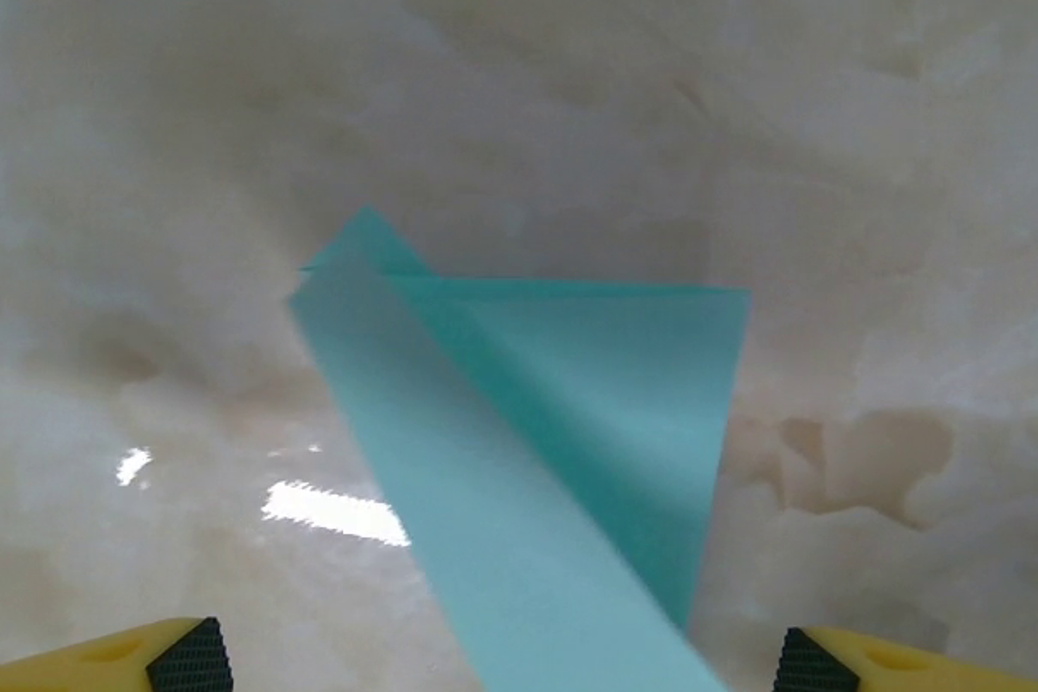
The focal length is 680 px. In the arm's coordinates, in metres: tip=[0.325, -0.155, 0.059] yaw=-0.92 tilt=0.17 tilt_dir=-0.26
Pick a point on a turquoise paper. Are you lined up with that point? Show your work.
Turquoise paper: at (536, 421)
Going straight down, the gripper lands at: (471, 501)
Error right in the picture: about 0.013 m
Error up in the picture: about 0.018 m
Picture right, in the arm's axes = (cos(yaw), sin(yaw)) = (cos(-0.92), sin(-0.92)) = (0.606, -0.796)
Picture up, in the arm's axes = (-sin(yaw), cos(yaw)) = (0.796, 0.606)
Move = error right * picture right + error up * picture up = 0.013 * (0.606, -0.796) + 0.018 * (0.796, 0.606) = (0.022, 0.001) m
Goal = tip + move = (0.325, -0.155) + (0.022, 0.001) = (0.347, -0.154) m
Distance to move = sqrt(0.022^2 + 0.001^2) = 0.022 m
Lined up (within 0.02 m)? 0.022 >= 0.02, so no
